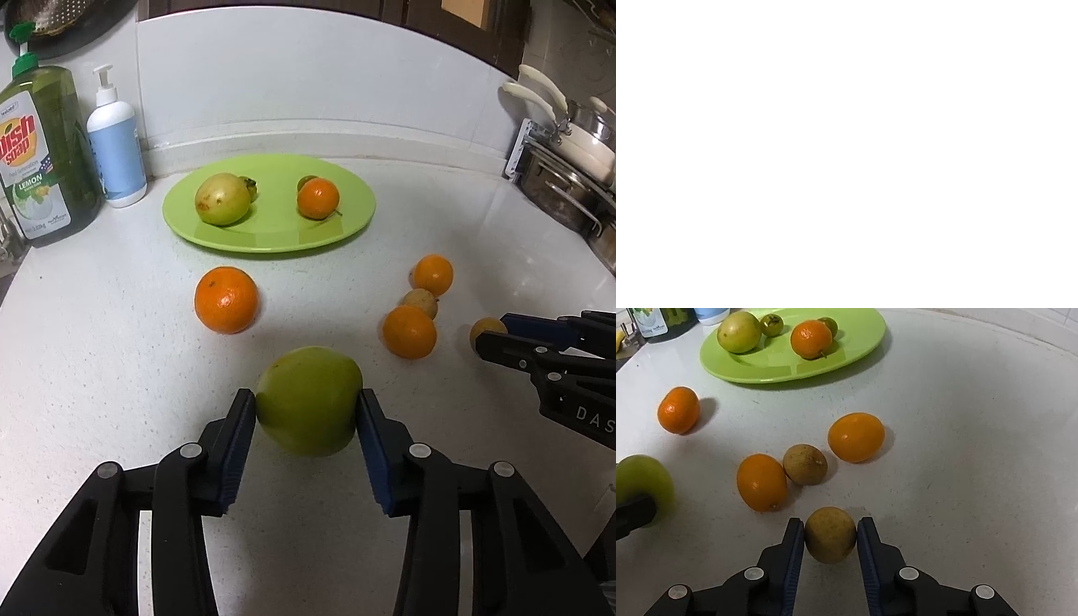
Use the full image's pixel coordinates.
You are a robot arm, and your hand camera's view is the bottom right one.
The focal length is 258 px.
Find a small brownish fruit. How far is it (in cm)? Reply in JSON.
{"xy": [830, 534], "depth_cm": 11.4}
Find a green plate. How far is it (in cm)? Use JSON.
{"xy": [860, 344], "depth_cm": 24.4}
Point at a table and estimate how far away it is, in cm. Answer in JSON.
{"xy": [973, 440], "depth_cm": 18.3}
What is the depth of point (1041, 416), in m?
0.196
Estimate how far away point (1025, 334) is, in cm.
30.5
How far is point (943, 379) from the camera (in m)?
0.230
